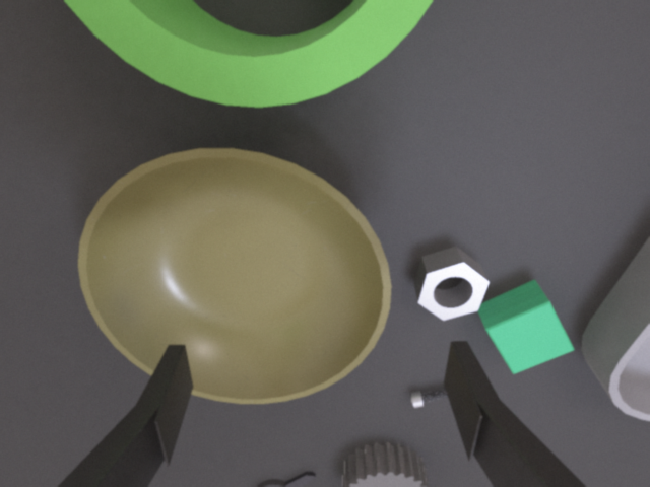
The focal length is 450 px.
[request] I'd like the distance from the camera to the block seen at <524, 327>.
A: 4.3 centimetres
B: 40.3 centimetres
C: 19.1 centimetres
D: 9.0 centimetres
[reply] C
[request] Which is further off, the nut seen at <456, 295> or the bolt seen at <426, 397>?
A: the bolt
B: the nut
[reply] A
[request] Any idea how far the nut seen at <456, 295> is from point <273, 300>?
A: 15.0 centimetres
B: 8.1 centimetres
[reply] B
[request] Please tell me the depth of the bowl seen at <236, 274> as seen from the camera.
A: 78.6 centimetres
B: 9.8 centimetres
C: 39.3 centimetres
D: 19.6 centimetres
[reply] D
[request] Find out if point <204, 79> is farther than 6.9 centimetres from the camera
A: No
B: Yes
[reply] B
